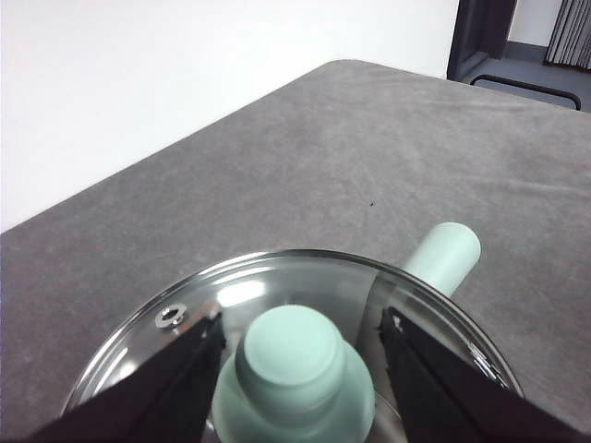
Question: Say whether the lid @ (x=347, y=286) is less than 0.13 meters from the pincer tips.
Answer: yes

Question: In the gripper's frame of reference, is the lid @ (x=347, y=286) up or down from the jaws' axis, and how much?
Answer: down 0.026 meters

